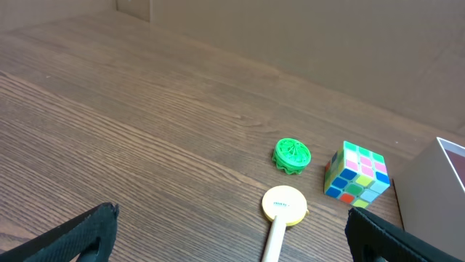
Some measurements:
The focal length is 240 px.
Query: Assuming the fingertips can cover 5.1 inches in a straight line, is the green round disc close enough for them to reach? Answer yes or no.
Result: No
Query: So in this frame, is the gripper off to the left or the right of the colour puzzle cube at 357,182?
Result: Left
